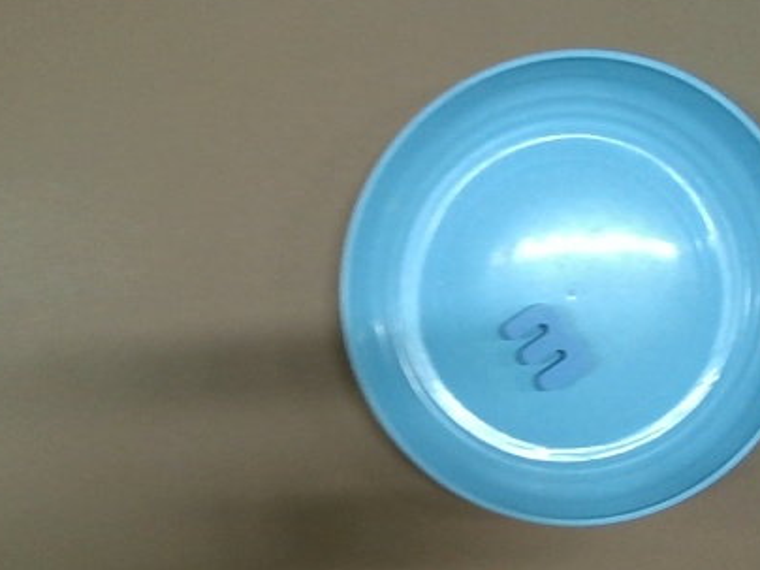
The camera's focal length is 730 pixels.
<question>Is the blue plate small enough across to fit a 10 cm opening? (yes/no)</question>
<answer>No</answer>
<question>Let me know the depth of the blue plate. Answer in a sentence.</question>
<answer>The blue plate appears at a camera distance of 31.3 cm.</answer>
